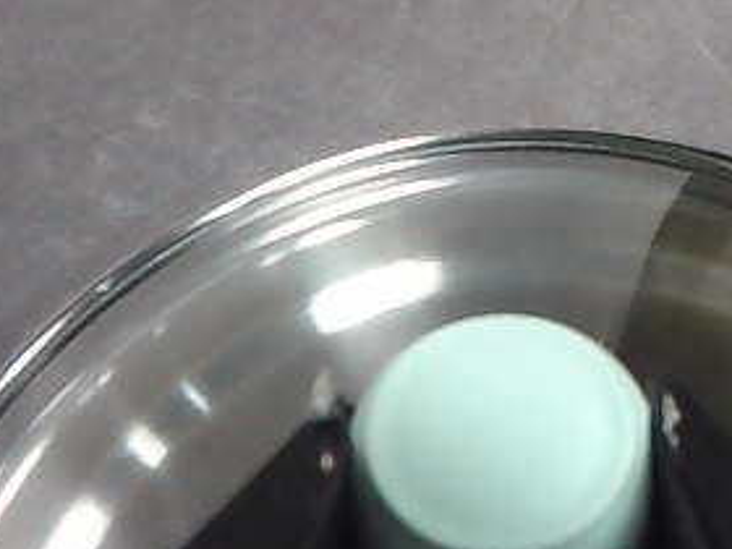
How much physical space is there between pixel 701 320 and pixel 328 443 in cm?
9.2

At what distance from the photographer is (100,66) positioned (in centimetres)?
47.3

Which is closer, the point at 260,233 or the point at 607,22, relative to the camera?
the point at 260,233

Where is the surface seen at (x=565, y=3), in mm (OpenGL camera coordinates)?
(79, 107, -458)

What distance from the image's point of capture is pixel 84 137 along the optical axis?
1.468ft

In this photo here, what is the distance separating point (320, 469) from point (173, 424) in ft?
0.271

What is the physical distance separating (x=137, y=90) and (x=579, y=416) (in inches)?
14.84

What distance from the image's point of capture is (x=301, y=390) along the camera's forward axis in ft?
0.620

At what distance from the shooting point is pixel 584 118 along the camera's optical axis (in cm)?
41.5

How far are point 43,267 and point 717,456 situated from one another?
1.096 feet

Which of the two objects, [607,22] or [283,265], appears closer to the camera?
[283,265]

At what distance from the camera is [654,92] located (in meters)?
0.418

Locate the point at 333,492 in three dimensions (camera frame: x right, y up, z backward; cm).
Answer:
(-0.3, -1.9, -10.6)

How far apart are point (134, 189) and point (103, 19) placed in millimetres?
105

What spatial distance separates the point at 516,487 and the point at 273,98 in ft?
1.162

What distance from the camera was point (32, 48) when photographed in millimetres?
487

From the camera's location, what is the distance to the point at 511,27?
453 mm

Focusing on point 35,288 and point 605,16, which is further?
point 605,16

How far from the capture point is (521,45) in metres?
0.445

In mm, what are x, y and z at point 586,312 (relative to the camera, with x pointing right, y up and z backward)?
(35, -6, -189)

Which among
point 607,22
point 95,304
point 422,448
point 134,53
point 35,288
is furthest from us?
point 134,53

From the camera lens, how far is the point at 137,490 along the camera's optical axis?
182 millimetres

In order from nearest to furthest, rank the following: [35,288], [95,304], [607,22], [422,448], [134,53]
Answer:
[422,448], [95,304], [35,288], [607,22], [134,53]
